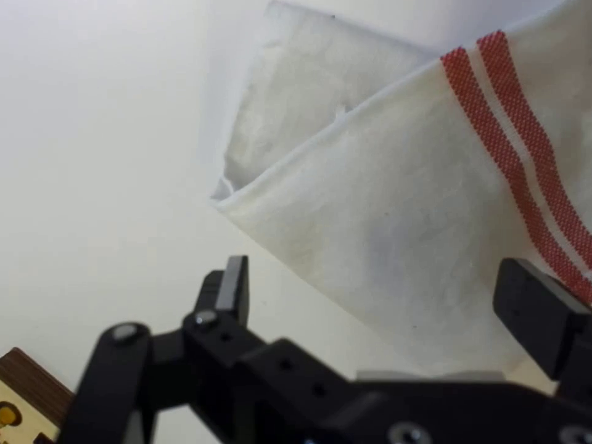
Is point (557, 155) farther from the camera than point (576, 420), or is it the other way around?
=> point (557, 155)
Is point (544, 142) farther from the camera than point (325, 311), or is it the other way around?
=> point (325, 311)
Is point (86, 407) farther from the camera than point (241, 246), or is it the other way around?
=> point (241, 246)
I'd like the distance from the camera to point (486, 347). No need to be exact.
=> roughly 0.23 meters
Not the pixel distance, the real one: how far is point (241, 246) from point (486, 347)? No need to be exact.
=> roughly 0.15 meters
